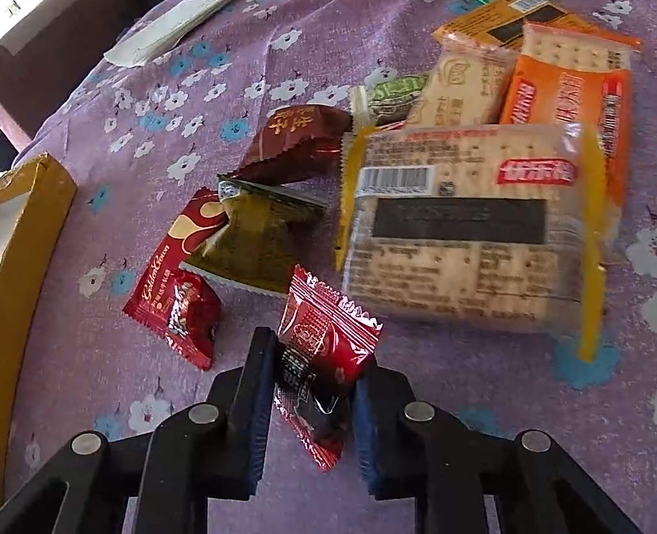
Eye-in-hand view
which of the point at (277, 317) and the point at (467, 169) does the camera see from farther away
the point at (277, 317)
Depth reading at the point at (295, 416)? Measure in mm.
110 mm
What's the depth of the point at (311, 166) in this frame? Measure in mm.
164 mm
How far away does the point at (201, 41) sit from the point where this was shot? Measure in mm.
309 mm
